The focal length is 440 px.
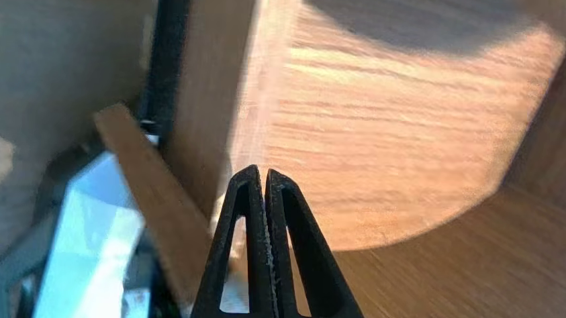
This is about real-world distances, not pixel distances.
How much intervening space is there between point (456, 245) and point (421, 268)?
1.41 inches

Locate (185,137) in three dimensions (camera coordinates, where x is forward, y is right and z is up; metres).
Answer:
(0.170, -0.038, 0.008)

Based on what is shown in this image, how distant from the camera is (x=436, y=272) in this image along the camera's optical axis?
0.871ft

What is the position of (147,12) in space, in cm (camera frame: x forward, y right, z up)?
(64.6, -20.1, 21.6)

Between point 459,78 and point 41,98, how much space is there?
22.48 inches

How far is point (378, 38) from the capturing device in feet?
0.757

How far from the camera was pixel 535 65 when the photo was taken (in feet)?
0.964

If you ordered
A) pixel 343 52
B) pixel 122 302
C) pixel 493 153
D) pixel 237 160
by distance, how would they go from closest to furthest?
pixel 237 160
pixel 343 52
pixel 493 153
pixel 122 302

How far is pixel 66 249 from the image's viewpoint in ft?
1.497

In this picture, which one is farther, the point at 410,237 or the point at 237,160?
the point at 410,237

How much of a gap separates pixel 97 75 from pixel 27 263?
304 mm

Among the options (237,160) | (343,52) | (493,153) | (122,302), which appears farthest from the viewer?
(122,302)

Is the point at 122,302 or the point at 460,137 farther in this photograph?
the point at 122,302

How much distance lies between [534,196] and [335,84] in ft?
0.590

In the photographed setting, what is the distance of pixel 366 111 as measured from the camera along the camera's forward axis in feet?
0.805

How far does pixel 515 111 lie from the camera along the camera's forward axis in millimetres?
304

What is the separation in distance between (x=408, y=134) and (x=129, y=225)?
1.081 feet

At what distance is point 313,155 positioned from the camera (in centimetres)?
23.8

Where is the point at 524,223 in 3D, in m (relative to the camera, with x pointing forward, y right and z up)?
(0.300, 0.154, -0.043)

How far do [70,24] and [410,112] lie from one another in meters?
0.526

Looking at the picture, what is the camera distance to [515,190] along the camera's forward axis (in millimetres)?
325

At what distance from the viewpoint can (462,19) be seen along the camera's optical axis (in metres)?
0.251

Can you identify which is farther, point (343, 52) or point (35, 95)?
point (35, 95)
